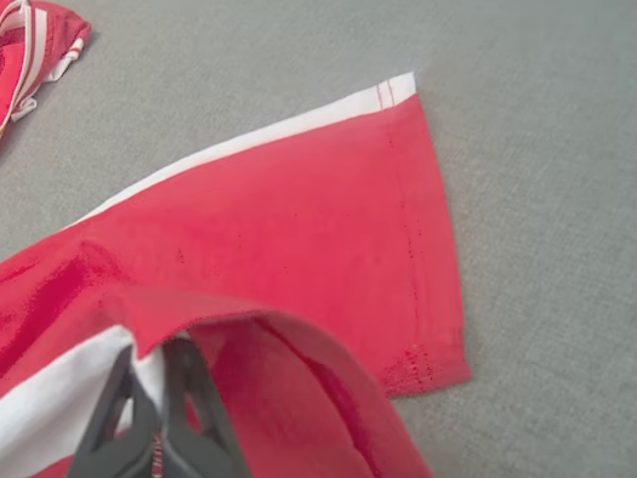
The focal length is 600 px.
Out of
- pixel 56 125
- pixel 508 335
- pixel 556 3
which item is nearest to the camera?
pixel 508 335

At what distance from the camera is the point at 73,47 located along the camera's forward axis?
418mm

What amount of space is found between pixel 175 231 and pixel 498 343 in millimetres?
138

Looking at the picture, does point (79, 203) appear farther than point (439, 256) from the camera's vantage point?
Yes

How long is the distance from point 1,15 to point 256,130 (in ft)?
0.874

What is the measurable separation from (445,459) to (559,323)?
0.197 ft

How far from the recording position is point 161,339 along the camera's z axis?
0.310 ft

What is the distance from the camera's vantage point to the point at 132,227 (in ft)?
0.906

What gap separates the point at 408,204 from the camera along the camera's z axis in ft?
0.854

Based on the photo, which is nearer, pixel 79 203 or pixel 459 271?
pixel 459 271

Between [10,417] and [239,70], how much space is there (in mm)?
277

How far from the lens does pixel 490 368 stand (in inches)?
8.82

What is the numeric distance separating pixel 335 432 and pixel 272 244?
13.5cm

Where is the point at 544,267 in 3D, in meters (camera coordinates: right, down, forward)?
(0.077, 0.011, 0.239)

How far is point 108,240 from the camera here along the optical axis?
0.272 meters

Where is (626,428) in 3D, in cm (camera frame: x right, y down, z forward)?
(9.1, 5.8, 20.5)

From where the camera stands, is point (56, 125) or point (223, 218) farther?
point (56, 125)

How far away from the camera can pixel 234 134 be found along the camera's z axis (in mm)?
323

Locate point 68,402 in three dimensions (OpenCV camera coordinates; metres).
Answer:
(-0.049, 0.032, 0.109)

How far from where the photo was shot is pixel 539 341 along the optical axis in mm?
225

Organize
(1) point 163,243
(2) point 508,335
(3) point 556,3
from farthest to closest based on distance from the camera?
(3) point 556,3
(1) point 163,243
(2) point 508,335

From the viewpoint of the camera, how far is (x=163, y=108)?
1.168 feet

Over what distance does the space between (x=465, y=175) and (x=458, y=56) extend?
0.231 feet
